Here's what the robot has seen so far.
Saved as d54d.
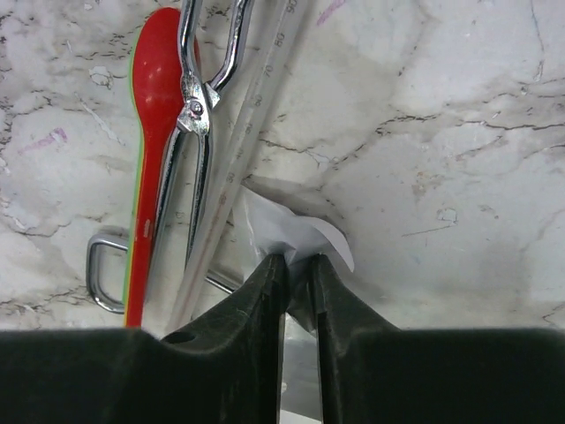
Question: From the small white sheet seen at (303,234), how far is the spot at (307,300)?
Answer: about 26 millimeters

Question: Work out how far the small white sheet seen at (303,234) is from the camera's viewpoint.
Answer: about 141 millimeters

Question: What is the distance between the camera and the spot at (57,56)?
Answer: about 139 millimeters

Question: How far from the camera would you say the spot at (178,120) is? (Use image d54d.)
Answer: about 129 millimeters

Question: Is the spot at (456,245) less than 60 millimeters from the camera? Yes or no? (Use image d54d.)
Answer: no

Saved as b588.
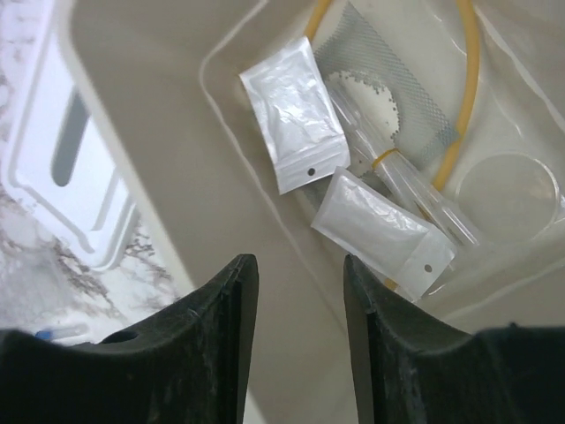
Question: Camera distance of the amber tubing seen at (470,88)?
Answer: about 229 millimeters

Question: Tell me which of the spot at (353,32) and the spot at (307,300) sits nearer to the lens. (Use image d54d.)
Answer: the spot at (353,32)

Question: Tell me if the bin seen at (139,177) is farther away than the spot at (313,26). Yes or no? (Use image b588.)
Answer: no

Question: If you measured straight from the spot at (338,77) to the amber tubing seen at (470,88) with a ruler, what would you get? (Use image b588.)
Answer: about 101 millimeters

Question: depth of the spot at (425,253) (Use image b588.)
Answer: about 246 millimeters

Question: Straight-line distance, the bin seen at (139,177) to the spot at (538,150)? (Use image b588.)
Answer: about 240 millimeters

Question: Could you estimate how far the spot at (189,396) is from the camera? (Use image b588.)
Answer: about 69 millimeters

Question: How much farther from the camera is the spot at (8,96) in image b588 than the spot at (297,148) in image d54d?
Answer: 378 millimeters

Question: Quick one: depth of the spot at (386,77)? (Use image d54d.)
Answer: about 114 millimeters

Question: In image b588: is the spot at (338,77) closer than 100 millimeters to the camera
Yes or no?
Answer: no

